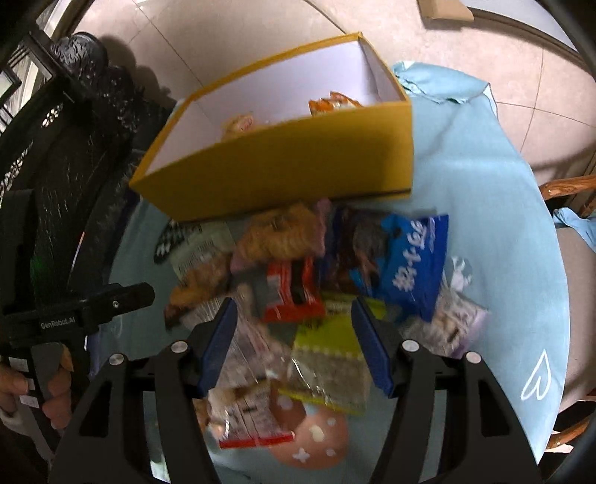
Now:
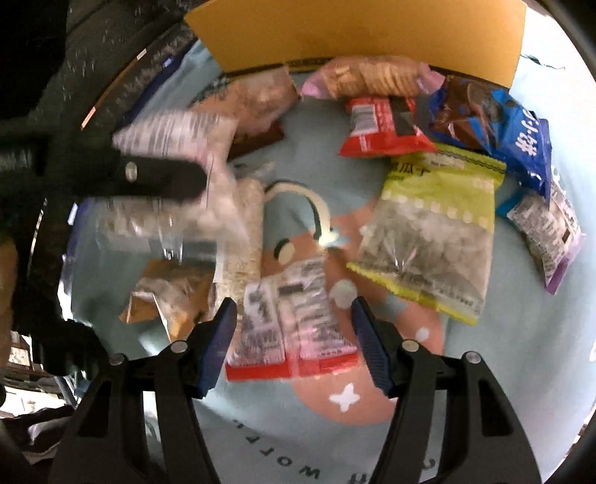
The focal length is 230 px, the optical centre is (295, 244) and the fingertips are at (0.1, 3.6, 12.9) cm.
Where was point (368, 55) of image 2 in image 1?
[276, 212]
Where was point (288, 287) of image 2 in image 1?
[248, 408]
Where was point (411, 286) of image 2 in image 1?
[319, 398]
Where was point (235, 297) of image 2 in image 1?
[221, 414]
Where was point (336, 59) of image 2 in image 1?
[251, 225]
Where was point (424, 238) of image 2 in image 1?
[321, 371]
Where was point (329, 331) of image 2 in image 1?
[276, 426]
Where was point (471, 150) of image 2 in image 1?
[357, 295]
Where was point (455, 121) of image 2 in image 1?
[339, 279]
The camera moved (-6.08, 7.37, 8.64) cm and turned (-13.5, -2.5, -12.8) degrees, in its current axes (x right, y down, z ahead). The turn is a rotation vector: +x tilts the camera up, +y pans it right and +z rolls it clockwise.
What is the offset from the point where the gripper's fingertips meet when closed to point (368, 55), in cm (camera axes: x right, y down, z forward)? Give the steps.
In image 1: (276, 212)
Lens distortion: too large to triangulate
Estimated depth ≈ 15.5 cm
Right of the camera ≈ 6.9 cm
Down from the camera ≈ -18.0 cm
Offset = (right, down, depth) − fingertips = (6.9, -18.0, 15.5) − (0.1, 3.6, 12.9) = (6.8, -21.6, 2.6) cm
Between the fingers? no
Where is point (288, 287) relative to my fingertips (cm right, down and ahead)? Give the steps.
In image 1: (248, 408)
Lens distortion: too large to triangulate
Estimated depth ≈ 13.7 cm
Right of the camera = (x − centre x) × depth ÷ focal length = (288 − 295) × 13.7 ÷ 230 = -0.4 cm
Down from the camera = (y − centre y) × depth ÷ focal length = (287 − 244) × 13.7 ÷ 230 = 2.6 cm
Offset = (right, down, depth) − fingertips = (-0.4, 2.6, 13.7) − (0.1, 3.6, 12.9) = (-0.5, -1.0, 0.8) cm
Between the fingers? maybe
